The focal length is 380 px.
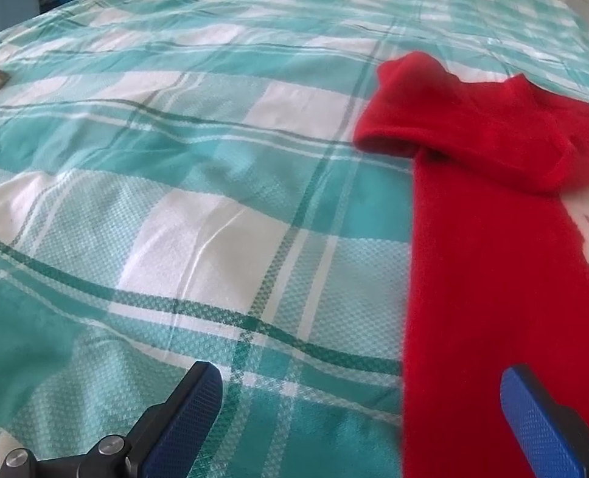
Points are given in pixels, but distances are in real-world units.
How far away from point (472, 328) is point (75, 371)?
6.89 inches

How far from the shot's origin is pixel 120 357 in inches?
5.59

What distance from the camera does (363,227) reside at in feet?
0.694

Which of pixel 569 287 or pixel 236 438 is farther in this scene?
pixel 569 287

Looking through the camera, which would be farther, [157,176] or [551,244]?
[157,176]

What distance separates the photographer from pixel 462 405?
0.401 feet

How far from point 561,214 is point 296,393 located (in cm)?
21.4

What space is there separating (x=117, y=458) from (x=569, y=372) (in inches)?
6.90

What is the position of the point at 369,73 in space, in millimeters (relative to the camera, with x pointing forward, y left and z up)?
(353, -71, 170)

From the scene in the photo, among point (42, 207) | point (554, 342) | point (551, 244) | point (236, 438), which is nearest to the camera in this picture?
point (236, 438)

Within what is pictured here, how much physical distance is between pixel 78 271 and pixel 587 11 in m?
2.191

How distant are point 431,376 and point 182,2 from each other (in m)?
0.842

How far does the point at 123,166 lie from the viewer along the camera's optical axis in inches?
9.50

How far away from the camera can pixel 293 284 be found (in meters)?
0.176

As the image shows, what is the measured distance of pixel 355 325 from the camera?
0.528 ft

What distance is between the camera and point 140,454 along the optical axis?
2.67 inches

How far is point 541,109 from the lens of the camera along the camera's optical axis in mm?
336

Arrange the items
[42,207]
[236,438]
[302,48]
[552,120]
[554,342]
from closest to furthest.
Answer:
[236,438] < [554,342] < [42,207] < [552,120] < [302,48]

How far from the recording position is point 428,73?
0.950 ft

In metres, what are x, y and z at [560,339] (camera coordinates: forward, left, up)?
(0.141, -0.125, -0.047)

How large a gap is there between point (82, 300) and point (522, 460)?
208mm

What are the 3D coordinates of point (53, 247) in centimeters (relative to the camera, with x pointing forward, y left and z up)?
(19.0, 14.4, -0.3)

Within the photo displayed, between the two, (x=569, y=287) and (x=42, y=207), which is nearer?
(x=569, y=287)
